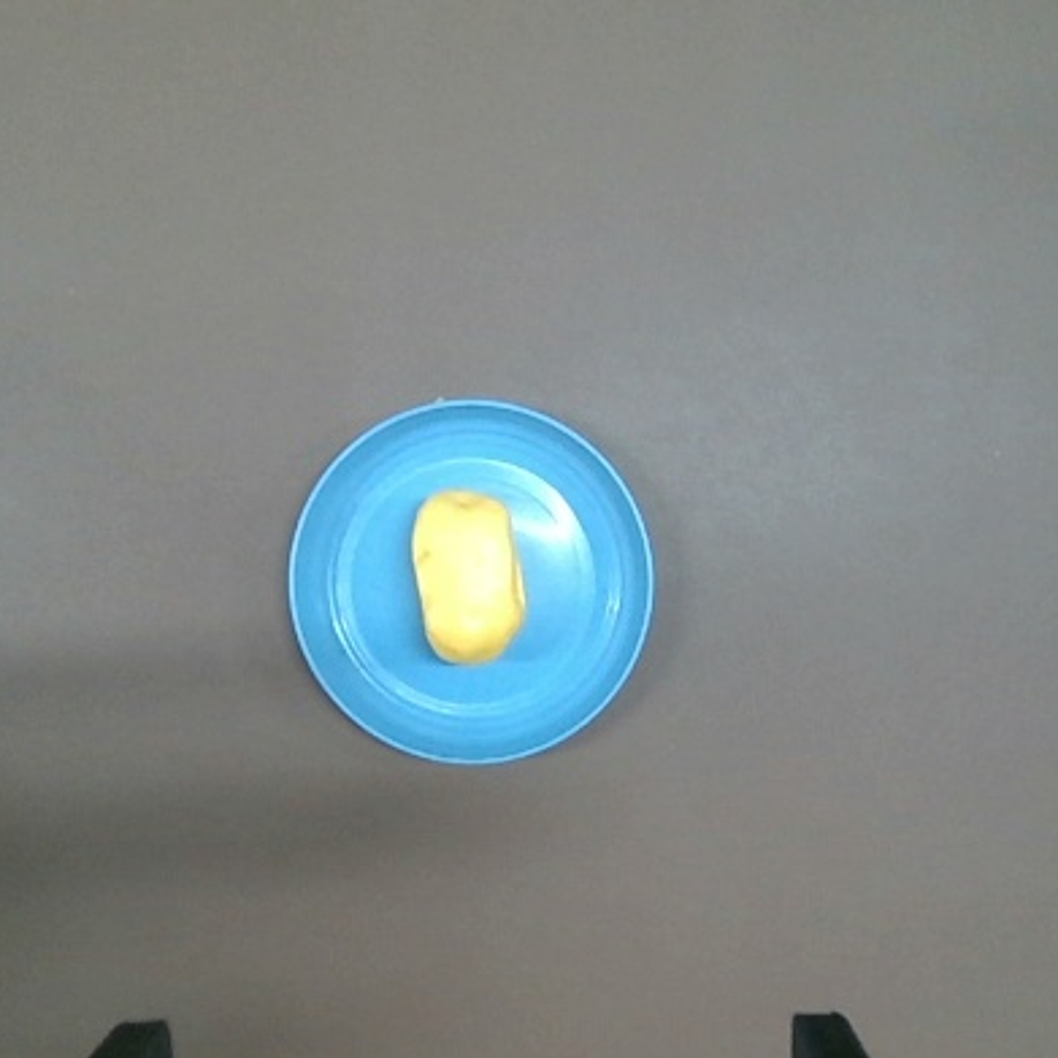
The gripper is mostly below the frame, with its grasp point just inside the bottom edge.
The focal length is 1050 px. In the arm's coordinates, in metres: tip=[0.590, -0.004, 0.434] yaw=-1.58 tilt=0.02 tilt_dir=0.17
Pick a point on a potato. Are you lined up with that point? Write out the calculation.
Potato: at (464, 575)
Spot straight below the gripper: (528, 685)
Offset right in the image ≈ -0.031 m
Offset up in the image ≈ 0.063 m
Image right, in the arm's axes = (cos(yaw), sin(yaw)) = (cos(-1.58), sin(-1.58)) = (-0.009, -1.000)
Image up, in the arm's axes = (-sin(yaw), cos(yaw)) = (1.000, -0.009)
Move = offset right × image right + offset up × image up = -0.031 × (-0.009, -1.000) + 0.063 × (1.000, -0.009) = (0.063, 0.030) m
New position = tip + move = (0.590, -0.004) + (0.063, 0.030) = (0.653, 0.026) m
Length of the move = √(0.063² + 0.030²) = 0.070 m
Lined up (within 0.02 m)? 0.070 ≥ 0.02, so no
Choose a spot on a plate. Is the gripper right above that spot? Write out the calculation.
Plate: at (588, 583)
Spot straight below the gripper: (528, 685)
Offset right in the image ≈ 0.034 m
Offset up in the image ≈ 0.056 m
Image right, in the arm's axes = (cos(yaw), sin(yaw)) = (cos(-1.58), sin(-1.58)) = (-0.009, -1.000)
Image up, in the arm's axes = (-sin(yaw), cos(yaw)) = (1.000, -0.009)
Move = offset right × image right + offset up × image up = 0.034 × (-0.009, -1.000) + 0.056 × (1.000, -0.009) = (0.056, -0.035) m
New position = tip + move = (0.590, -0.004) + (0.056, -0.035) = (0.646, -0.039) m
Length of the move = √(0.056² + (-0.035)²) = 0.066 m
Lined up (within 0.02 m)? 0.066 ≥ 0.02, so no
